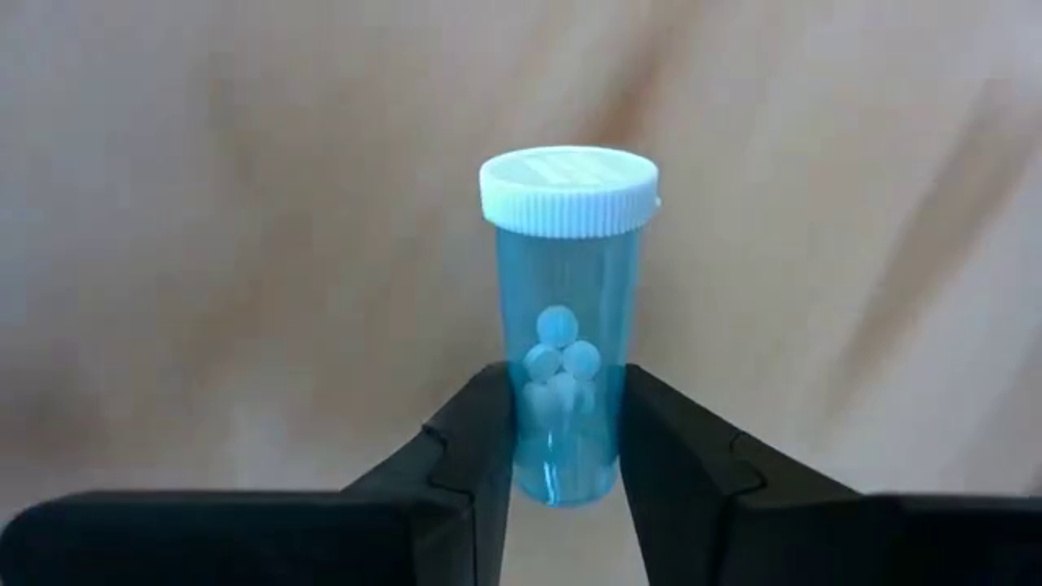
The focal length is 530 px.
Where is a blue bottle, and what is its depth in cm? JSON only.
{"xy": [570, 196], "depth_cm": 7.4}
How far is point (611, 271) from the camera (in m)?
0.084
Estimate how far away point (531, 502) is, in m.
0.134
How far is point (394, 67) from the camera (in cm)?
10.0
